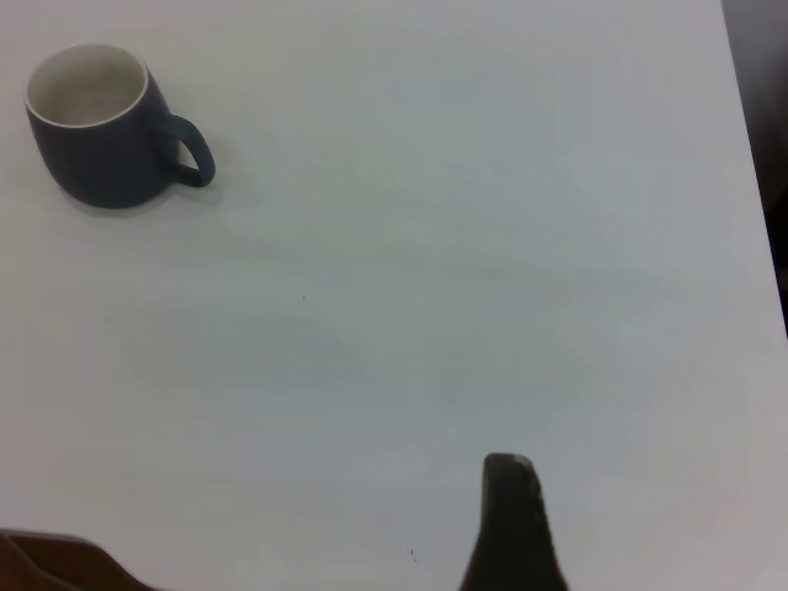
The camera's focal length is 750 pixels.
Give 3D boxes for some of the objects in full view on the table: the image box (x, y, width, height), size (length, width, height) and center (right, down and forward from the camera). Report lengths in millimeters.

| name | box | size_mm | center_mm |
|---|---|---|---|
| dark gray mug | [26, 44, 189, 164] | [109, 83, 93] | [-188, -119, 534] |

